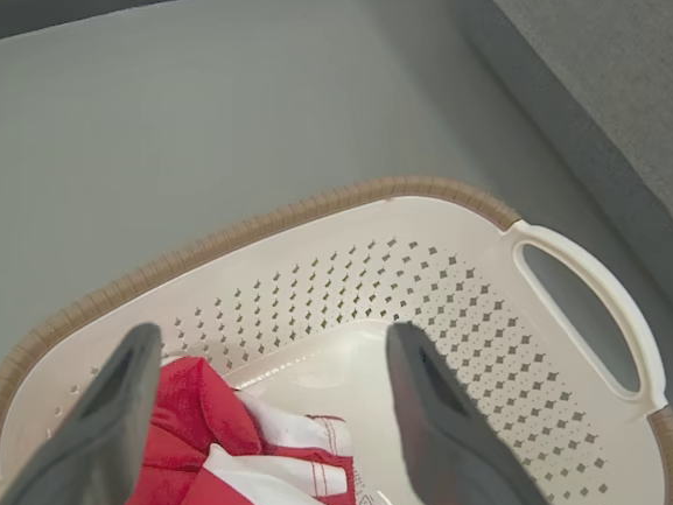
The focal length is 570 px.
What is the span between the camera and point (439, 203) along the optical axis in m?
0.328

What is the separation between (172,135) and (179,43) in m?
0.106

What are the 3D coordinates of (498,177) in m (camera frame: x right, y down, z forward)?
(0.143, -0.064, 0.524)

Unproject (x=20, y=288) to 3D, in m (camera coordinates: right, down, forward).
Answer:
(-0.230, 0.025, 0.387)

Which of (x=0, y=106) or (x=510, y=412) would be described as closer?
(x=510, y=412)

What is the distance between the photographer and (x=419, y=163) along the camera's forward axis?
520mm

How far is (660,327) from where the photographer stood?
1.561ft

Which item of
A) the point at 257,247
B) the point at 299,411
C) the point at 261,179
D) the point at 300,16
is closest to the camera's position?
the point at 257,247

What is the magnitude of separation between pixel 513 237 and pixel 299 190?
21.0 centimetres

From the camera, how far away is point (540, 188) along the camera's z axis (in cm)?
52.1

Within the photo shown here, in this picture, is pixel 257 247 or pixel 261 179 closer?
pixel 257 247

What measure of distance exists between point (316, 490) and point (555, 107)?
13.35 inches

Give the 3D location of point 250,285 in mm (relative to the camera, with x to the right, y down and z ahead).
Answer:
(-48, 19, 319)

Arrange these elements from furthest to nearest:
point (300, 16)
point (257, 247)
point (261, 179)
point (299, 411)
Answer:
point (300, 16), point (261, 179), point (299, 411), point (257, 247)

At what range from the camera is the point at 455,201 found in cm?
32.5

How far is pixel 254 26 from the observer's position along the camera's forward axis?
561 mm

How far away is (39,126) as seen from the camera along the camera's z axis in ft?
1.499

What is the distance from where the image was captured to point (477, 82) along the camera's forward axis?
57.4 cm

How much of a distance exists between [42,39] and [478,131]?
405 millimetres

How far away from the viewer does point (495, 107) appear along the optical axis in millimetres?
561

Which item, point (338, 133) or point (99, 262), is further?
point (338, 133)

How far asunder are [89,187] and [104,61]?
13.5 centimetres

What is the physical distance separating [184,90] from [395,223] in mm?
270
